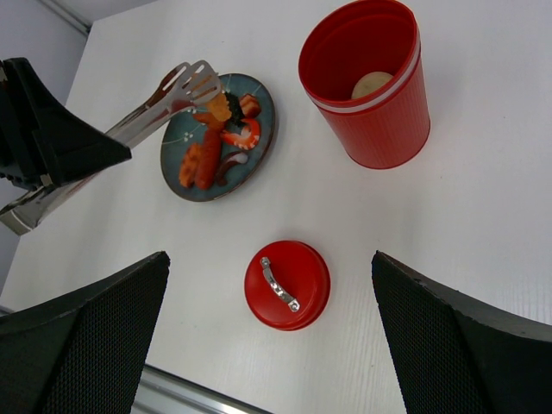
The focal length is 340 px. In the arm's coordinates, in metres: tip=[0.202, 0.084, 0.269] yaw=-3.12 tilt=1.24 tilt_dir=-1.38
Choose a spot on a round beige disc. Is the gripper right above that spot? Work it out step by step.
Round beige disc: at (371, 82)
Spot straight below the gripper: (375, 297)
Offset right in the image ≈ 0.029 m
Offset up in the image ≈ 0.227 m
Image right, in the arm's axes = (cos(yaw), sin(yaw)) = (cos(-3.12), sin(-3.12)) = (-1.000, -0.022)
Image up, in the arm's axes = (-sin(yaw), cos(yaw)) = (0.022, -1.000)
Move = offset right * image right + offset up * image up = 0.029 * (-1.000, -0.022) + 0.227 * (0.022, -1.000) = (-0.024, -0.228) m
New position = tip + move = (0.202, 0.084) + (-0.024, -0.228) = (0.178, -0.144) m
Length of the move = sqrt((-0.024)^2 + (-0.228)^2) = 0.229 m
Lined up (within 0.02 m)? 0.229 >= 0.02, so no
